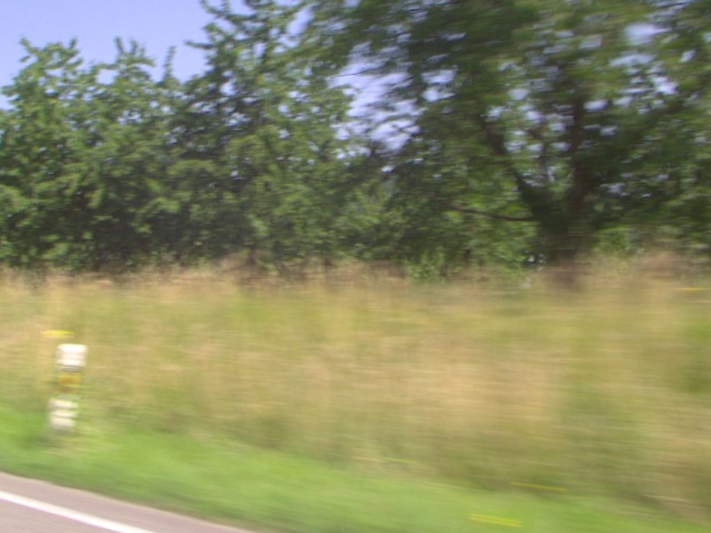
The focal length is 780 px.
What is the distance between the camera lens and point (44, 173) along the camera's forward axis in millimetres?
23064

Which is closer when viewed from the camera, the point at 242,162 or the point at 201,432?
the point at 201,432

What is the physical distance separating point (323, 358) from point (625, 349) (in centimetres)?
317

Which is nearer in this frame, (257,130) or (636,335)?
(636,335)

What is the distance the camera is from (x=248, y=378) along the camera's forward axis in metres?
8.24

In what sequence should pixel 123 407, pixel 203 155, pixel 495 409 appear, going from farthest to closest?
1. pixel 203 155
2. pixel 123 407
3. pixel 495 409

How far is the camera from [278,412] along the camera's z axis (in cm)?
766

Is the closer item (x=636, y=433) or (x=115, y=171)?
(x=636, y=433)

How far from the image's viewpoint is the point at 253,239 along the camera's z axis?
20737 mm

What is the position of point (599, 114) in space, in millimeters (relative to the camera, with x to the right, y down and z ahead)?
(4079, -2471, 14108)

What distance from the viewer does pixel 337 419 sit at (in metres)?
7.43

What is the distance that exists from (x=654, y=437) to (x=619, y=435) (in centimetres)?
25

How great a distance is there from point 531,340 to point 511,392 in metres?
0.56

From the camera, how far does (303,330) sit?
931cm

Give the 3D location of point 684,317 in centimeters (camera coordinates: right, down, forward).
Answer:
(289, 44, 746)

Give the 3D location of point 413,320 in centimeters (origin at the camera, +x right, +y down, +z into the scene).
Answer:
(58, 55, 833)

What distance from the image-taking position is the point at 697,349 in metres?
7.36

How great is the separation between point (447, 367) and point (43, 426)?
3988 millimetres

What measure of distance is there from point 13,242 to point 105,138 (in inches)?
164

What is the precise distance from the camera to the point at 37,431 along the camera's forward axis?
736 centimetres

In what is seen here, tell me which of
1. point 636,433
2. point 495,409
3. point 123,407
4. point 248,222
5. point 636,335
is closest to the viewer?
point 636,433

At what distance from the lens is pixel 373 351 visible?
696cm

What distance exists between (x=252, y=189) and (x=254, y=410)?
14.1 meters
